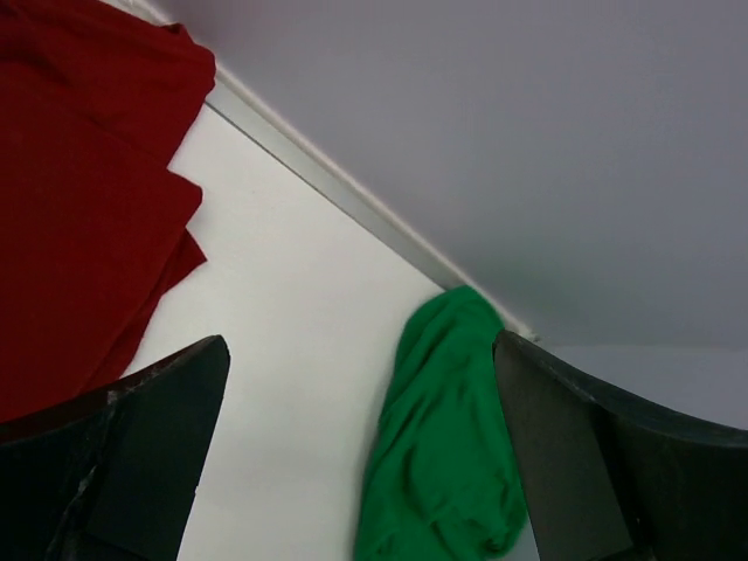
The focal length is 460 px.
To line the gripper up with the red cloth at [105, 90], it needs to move 16.0 cm left.
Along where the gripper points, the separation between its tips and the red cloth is 19.1 cm.
